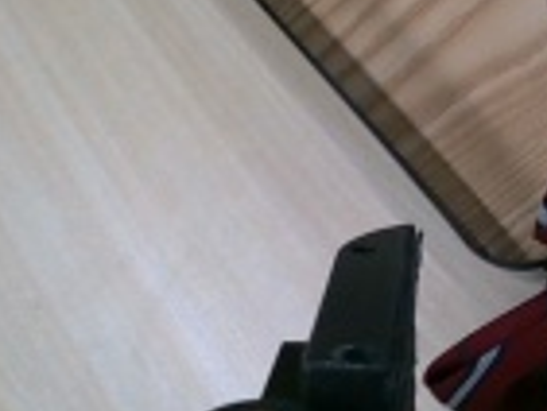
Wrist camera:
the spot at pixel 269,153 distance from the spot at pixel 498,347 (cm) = 12.3
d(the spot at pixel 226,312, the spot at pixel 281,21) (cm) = 9.5
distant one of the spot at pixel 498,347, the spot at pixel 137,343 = spot at pixel 137,343
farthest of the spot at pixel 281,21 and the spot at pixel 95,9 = spot at pixel 95,9
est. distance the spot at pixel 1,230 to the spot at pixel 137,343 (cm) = 6.9
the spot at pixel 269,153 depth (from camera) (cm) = 28.0
